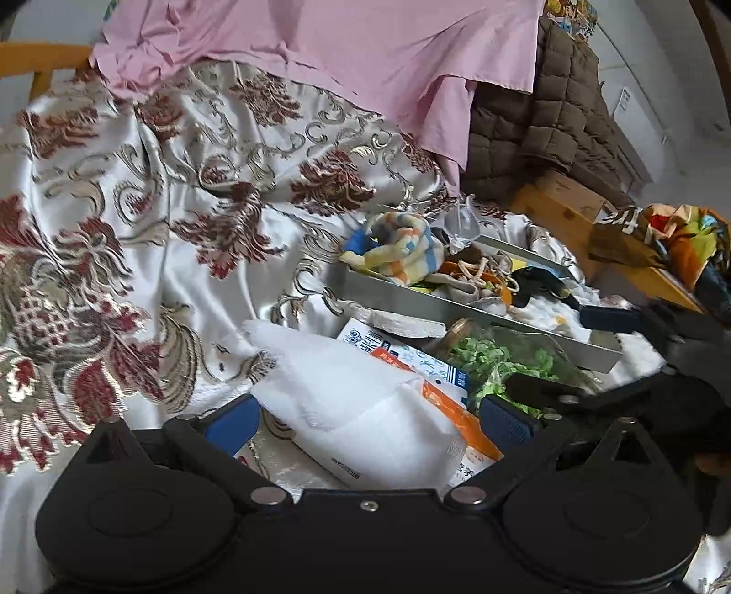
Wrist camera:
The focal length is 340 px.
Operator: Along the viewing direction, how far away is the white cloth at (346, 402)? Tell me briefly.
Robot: Close to 153 millimeters.
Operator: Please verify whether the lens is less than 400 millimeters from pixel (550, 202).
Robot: No
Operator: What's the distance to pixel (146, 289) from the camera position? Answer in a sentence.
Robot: Pixel (146, 289) sits about 191 millimeters away.
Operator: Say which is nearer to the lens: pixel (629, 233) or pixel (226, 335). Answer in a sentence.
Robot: Pixel (226, 335) is the nearer one.
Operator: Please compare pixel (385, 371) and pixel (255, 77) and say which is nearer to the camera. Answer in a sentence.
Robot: Pixel (385, 371) is the nearer one.
